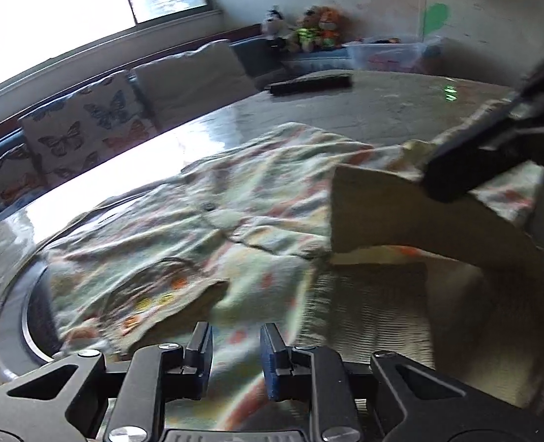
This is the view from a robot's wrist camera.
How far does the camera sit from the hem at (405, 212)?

186 millimetres

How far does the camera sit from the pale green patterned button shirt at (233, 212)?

312 millimetres

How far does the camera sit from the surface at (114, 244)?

314 millimetres

